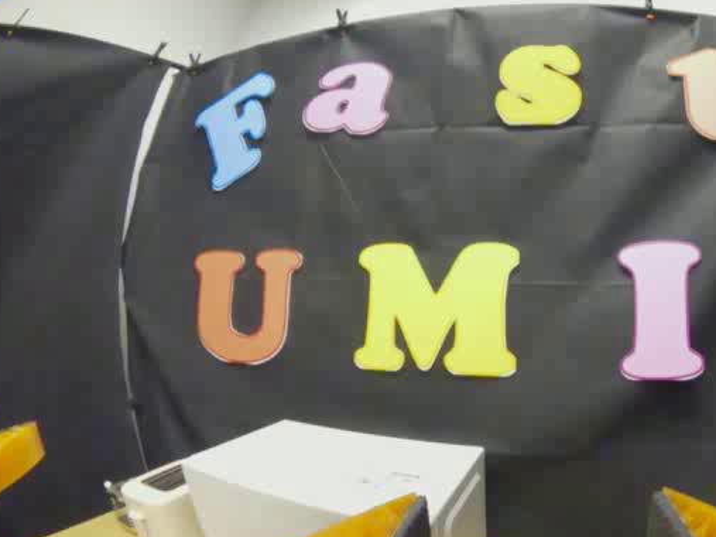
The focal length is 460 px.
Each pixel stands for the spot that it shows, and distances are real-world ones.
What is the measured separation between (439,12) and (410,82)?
26.4 cm

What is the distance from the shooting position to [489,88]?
0.93m

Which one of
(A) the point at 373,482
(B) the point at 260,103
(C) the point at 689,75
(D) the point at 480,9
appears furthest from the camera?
(B) the point at 260,103

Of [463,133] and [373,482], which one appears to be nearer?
[373,482]

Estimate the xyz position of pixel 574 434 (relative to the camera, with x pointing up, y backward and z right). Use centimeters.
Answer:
(-36.8, -74.7, 40.4)

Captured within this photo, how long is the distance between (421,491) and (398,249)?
0.59 m

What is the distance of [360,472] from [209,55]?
1290 millimetres

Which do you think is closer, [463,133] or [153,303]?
[463,133]

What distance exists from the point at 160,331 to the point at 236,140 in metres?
0.59

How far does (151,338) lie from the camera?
3.846 feet

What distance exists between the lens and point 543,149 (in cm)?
86.1

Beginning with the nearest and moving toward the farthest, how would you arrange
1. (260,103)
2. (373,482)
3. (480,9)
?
(373,482) → (480,9) → (260,103)

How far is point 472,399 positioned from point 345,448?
0.30m

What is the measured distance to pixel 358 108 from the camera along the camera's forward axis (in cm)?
106.1

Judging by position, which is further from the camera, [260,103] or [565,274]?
[260,103]

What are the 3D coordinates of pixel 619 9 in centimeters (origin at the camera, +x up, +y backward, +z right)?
(76.5, -81.3, 54.1)

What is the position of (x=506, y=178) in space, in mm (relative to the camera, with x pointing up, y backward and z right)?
(218, -893, 296)

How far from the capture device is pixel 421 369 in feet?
3.03

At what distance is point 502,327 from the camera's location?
2.820 ft

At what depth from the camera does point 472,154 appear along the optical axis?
0.93 meters

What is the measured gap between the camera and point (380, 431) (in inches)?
36.57

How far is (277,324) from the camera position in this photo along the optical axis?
3.365 feet

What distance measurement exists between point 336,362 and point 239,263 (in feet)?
1.19
